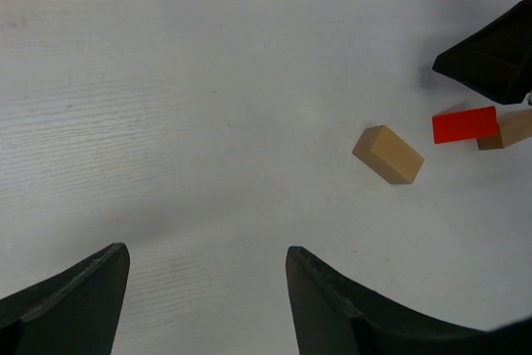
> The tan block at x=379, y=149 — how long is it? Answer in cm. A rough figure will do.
~6 centimeters
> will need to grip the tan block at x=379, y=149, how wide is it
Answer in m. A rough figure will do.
~0.03 meters
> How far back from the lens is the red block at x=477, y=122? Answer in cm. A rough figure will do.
~33 centimeters
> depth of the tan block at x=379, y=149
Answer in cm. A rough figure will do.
~30 centimeters
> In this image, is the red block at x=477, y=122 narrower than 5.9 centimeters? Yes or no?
yes
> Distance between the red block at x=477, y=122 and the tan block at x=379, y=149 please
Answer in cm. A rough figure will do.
~10 centimeters
